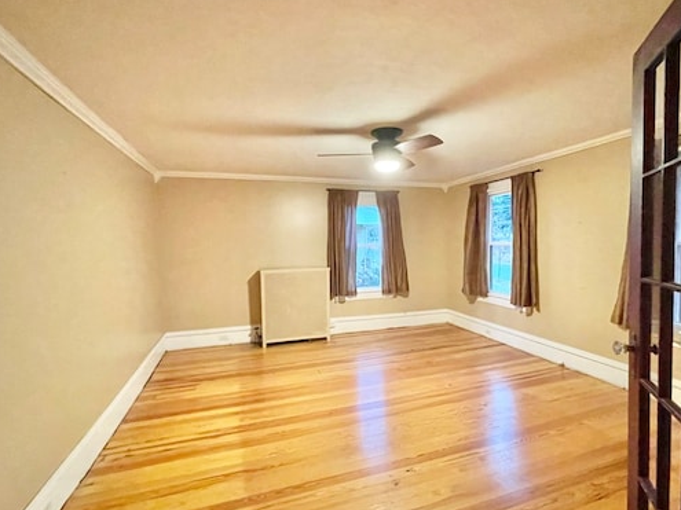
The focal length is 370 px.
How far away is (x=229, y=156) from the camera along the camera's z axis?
3.80 m

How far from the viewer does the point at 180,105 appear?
2.43 m

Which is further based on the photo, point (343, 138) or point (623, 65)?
point (343, 138)

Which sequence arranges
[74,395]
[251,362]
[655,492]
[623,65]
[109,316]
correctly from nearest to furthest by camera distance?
[655,492]
[623,65]
[74,395]
[109,316]
[251,362]

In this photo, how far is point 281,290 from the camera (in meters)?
4.82

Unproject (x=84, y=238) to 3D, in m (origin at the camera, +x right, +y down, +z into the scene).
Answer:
(-1.57, -0.10, 2.40)

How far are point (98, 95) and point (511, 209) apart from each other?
13.6 ft

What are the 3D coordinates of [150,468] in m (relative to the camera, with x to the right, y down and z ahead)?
(-1.12, 1.28, 2.27)

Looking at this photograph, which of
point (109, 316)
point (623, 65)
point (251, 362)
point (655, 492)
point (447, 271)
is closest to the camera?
point (655, 492)

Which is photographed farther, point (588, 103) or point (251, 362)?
point (251, 362)

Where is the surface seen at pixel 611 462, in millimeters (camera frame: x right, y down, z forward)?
(1616, 1235, 2049)

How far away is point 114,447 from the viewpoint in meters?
2.51

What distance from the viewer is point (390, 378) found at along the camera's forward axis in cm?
353

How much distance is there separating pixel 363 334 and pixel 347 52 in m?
4.06

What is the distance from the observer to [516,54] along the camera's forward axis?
67.3 inches

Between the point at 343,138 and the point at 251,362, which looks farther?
the point at 251,362

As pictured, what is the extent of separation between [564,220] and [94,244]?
13.4 ft

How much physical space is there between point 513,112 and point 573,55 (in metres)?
0.77

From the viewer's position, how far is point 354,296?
5.29m

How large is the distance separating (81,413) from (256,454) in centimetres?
104

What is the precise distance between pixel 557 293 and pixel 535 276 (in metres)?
0.31

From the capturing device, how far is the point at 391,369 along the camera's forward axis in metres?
3.80

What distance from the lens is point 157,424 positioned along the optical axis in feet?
9.26
